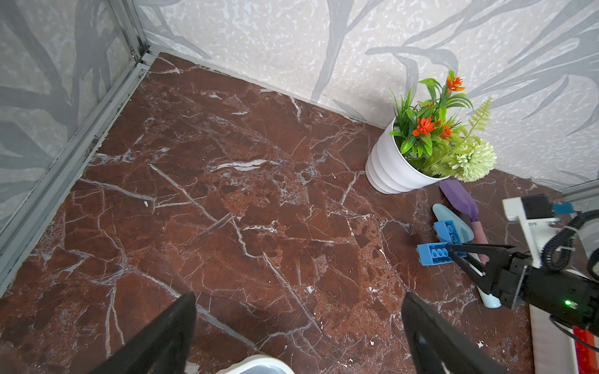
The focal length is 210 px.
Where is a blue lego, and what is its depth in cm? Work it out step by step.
Pixel: (433, 253)
Edges: (419, 255), (447, 252)
Apparent size = sqrt((447 - 419)^2 + (255 - 252)^2) = 28 px
Actual size: about 4.9 cm
Depth = focal length * actual size / apparent size = 210 * 4.9 / 28 = 36.8 cm
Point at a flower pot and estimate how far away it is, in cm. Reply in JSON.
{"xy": [392, 175], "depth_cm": 36.9}
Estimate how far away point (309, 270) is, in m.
0.344
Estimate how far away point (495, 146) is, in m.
0.540
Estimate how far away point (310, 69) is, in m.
0.447
